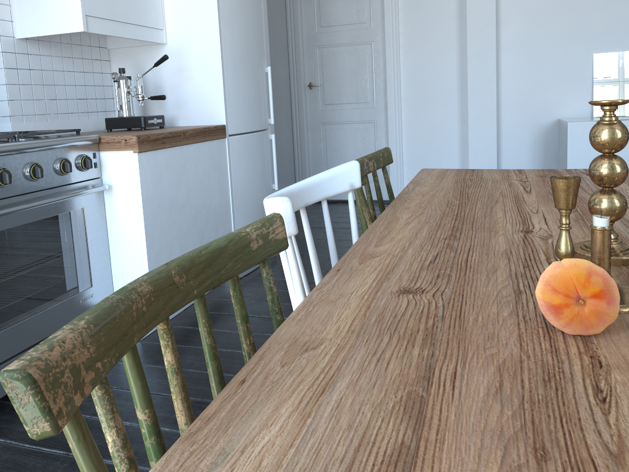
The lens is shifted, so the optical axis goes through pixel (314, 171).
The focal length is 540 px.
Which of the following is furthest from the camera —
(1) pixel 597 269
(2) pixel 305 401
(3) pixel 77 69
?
(3) pixel 77 69

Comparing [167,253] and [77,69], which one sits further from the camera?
[77,69]

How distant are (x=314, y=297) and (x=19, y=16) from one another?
235 cm

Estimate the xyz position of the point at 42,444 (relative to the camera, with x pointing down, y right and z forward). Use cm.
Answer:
(82, -82, 162)

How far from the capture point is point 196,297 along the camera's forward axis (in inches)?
24.0

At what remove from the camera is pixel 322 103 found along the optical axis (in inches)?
203

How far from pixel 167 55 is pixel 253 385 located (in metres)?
2.71

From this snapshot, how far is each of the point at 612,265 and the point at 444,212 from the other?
17.2 inches

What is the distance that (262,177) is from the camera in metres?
3.33

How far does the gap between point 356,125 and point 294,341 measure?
4.54 metres

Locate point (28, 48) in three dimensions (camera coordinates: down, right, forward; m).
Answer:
(-0.58, -1.34, 2.54)

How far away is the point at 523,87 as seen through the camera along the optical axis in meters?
4.53

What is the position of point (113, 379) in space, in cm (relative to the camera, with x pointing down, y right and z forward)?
(77, -74, 200)

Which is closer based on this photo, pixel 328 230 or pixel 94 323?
pixel 94 323

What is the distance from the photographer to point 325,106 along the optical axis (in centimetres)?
514

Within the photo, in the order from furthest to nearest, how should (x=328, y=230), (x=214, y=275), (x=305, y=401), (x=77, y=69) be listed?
(x=77, y=69) > (x=328, y=230) > (x=214, y=275) > (x=305, y=401)

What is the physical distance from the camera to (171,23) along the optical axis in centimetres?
294

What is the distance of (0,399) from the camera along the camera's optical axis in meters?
1.90

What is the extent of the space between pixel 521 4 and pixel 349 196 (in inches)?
154

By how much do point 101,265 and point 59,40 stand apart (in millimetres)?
1220

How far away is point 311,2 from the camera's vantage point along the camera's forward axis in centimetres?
503

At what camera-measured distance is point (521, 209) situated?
1.22 metres

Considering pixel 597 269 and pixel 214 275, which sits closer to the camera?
pixel 597 269
